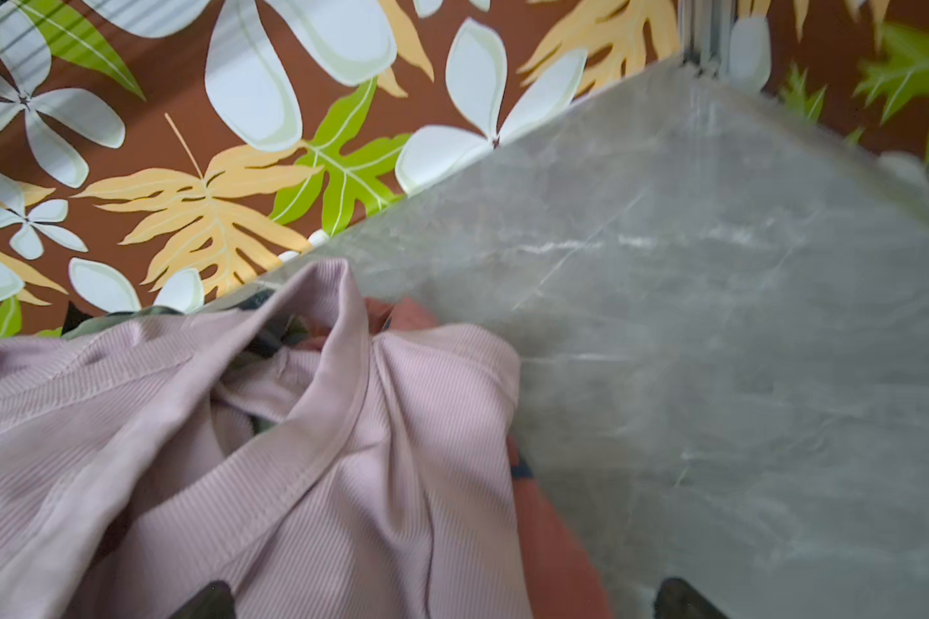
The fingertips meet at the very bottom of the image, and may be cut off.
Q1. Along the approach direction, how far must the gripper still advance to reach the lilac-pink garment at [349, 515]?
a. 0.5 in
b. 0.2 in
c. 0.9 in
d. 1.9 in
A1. d

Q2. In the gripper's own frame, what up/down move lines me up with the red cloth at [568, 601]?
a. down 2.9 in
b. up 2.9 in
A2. a

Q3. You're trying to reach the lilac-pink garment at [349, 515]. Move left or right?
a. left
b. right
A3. a

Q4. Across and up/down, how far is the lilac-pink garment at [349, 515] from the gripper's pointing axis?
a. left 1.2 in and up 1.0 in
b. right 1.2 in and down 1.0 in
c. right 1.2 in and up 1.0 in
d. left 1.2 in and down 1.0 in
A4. d

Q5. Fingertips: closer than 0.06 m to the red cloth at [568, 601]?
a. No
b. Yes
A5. a

